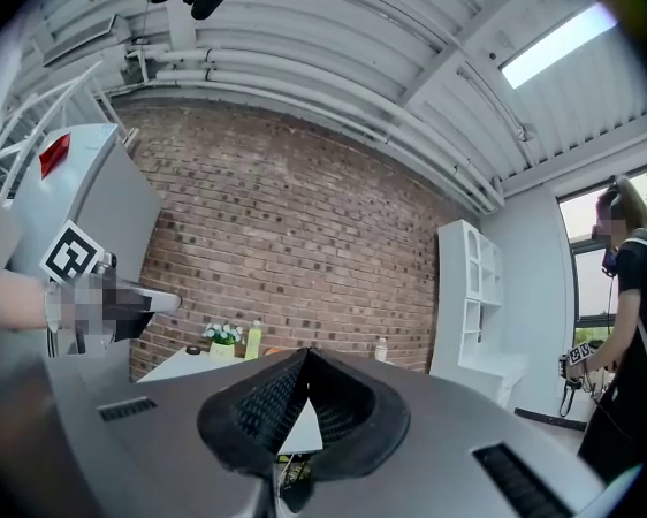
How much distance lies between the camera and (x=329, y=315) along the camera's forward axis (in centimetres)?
104.3

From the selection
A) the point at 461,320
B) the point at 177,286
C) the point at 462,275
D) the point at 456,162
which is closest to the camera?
the point at 177,286

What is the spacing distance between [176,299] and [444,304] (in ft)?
5.457

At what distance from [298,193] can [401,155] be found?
1.210 metres

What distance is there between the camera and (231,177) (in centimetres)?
96.6

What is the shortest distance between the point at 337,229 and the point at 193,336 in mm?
1087

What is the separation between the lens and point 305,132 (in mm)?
1237

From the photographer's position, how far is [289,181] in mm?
1105

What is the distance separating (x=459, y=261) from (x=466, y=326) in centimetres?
51.3

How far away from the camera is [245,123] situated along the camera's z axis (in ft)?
3.499

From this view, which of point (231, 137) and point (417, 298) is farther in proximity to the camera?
point (417, 298)

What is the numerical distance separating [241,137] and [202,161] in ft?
1.103

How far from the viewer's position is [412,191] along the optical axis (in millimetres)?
1565

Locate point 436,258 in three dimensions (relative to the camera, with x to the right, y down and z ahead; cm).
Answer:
(108.1, -1.2, 152.2)

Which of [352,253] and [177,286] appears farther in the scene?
[352,253]

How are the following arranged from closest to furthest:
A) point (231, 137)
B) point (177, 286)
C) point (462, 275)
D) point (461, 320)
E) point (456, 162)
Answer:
point (177, 286) → point (231, 137) → point (461, 320) → point (462, 275) → point (456, 162)

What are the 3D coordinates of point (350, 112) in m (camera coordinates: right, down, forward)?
(0.224, -1.128, 1.122)

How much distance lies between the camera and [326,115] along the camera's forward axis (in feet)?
3.825

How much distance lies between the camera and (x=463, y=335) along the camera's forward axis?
1.066 meters

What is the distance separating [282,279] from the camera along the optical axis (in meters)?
0.979

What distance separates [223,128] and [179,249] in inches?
37.03

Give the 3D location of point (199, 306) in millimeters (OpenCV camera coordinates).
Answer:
(-660, 254, 784)

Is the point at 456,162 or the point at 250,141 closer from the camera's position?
the point at 250,141
